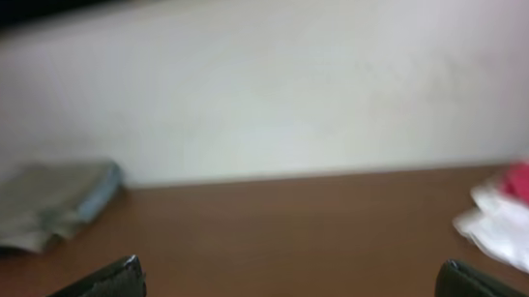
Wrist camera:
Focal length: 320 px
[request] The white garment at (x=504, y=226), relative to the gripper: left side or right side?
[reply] Right.
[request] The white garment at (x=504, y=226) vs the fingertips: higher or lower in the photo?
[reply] Higher.
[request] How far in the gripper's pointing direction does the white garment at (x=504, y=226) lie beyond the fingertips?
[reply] 0.230 m.
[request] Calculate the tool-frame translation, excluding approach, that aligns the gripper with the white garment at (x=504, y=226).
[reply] 0.251 m right, 0.156 m down.
